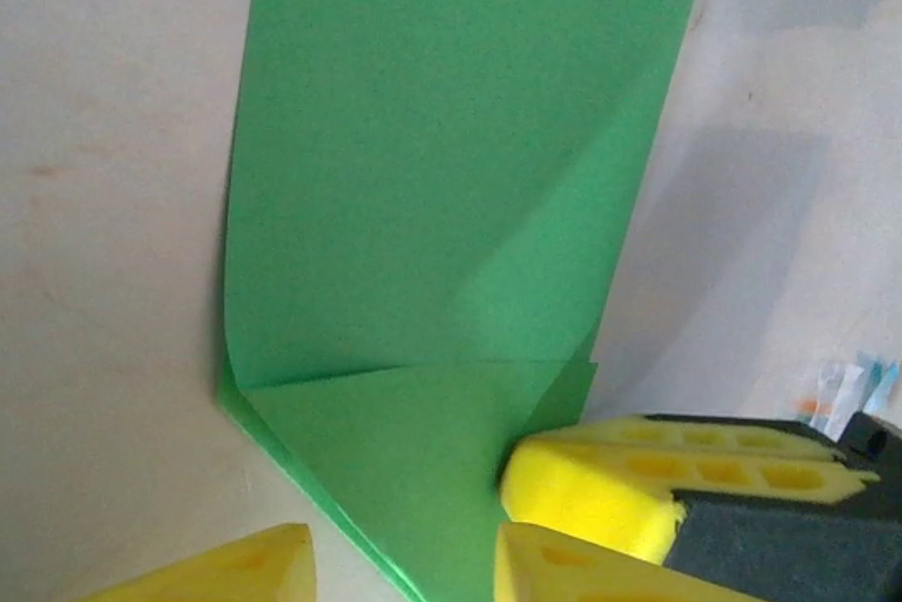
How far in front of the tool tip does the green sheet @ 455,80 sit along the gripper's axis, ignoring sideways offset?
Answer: 3.7 centimeters.
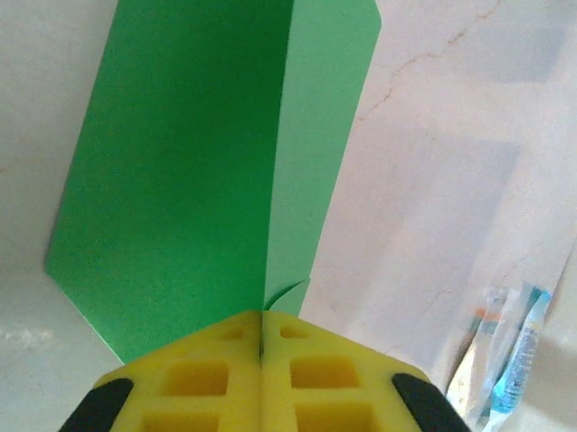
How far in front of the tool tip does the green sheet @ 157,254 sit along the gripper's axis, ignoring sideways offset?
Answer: 2.0 centimeters.
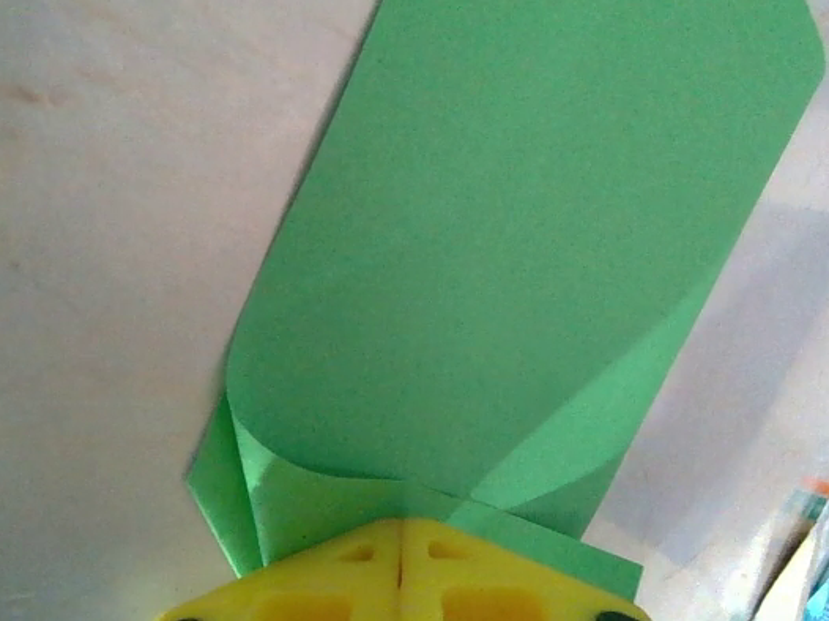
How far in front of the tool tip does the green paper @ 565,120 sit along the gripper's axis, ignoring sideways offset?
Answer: 1.7 centimeters.
